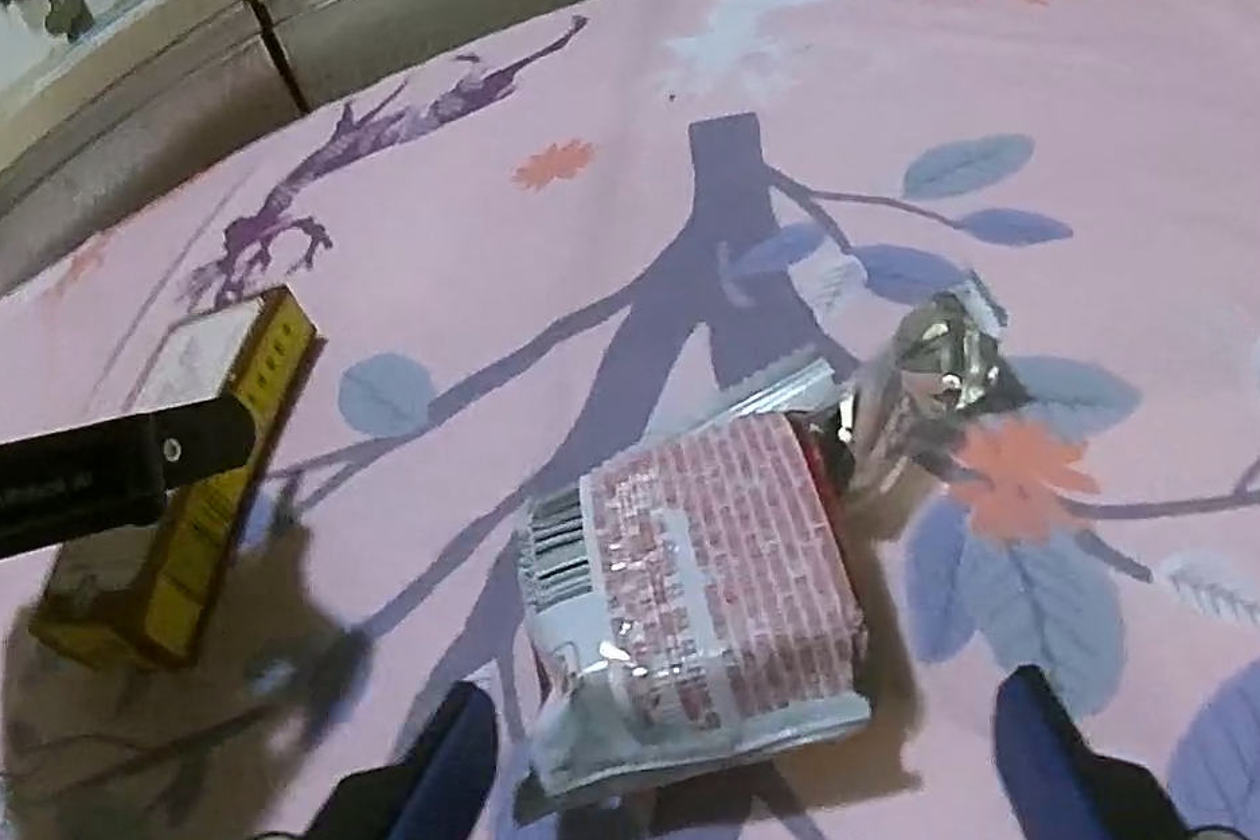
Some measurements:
the wrapper at <699, 585> physical width (inches):
2
the wrapper at <699, 585> z-depth (inches):
5
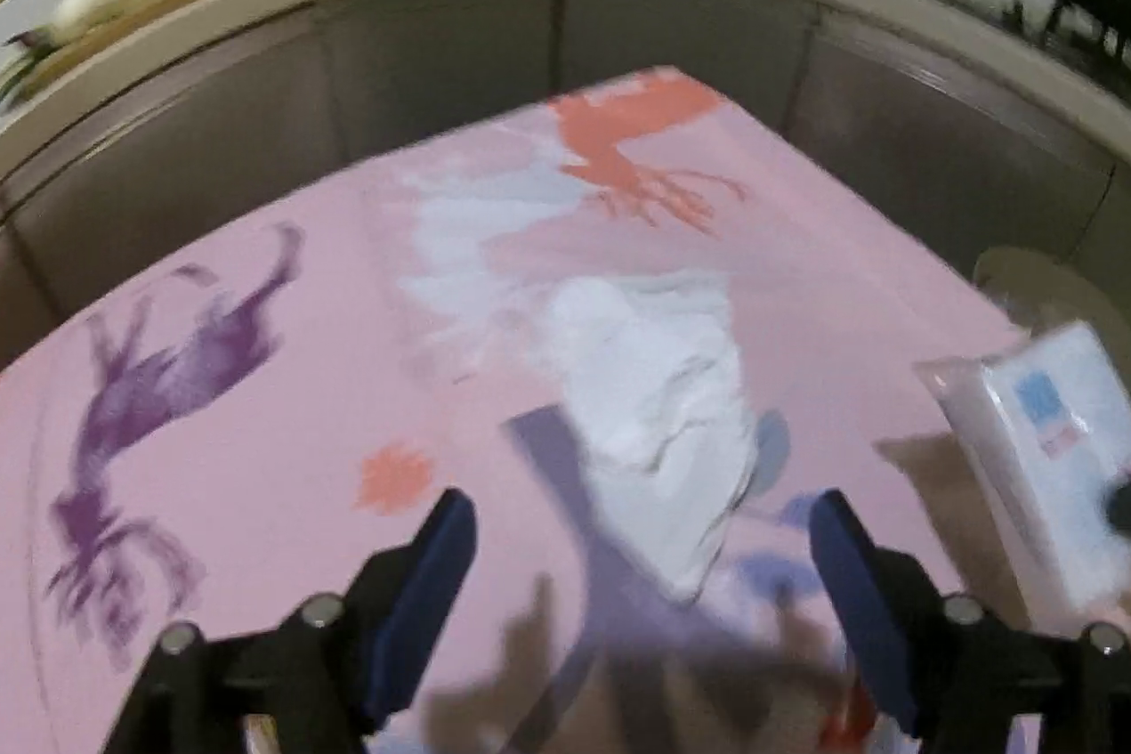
the crumpled white tissue at <660, 419> physical width (inches):
3
the crumpled white tissue at <660, 419> z-depth (inches):
9
